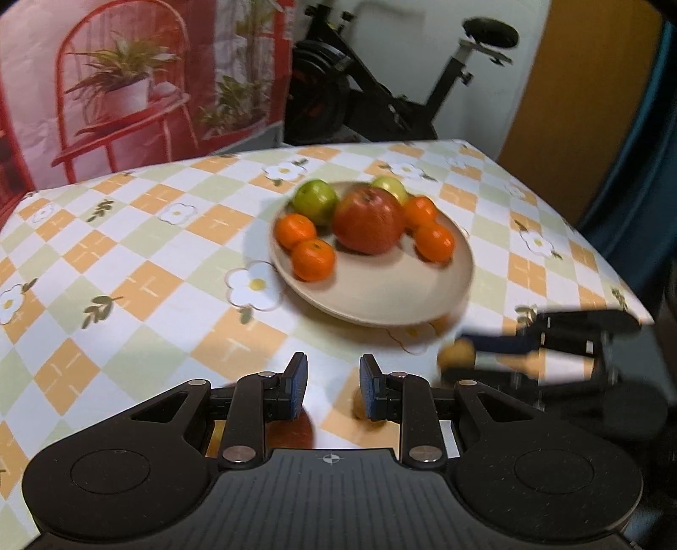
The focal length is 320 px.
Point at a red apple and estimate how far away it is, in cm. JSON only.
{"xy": [368, 221], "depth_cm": 26.8}
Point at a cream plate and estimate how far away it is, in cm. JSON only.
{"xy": [381, 292], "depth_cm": 27.5}
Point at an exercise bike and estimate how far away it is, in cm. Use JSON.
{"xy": [381, 97], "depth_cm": 98.7}
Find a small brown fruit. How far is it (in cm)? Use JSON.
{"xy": [457, 356], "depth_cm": 18.7}
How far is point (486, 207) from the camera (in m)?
0.404
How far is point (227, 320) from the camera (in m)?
0.243
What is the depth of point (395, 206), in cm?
27.7
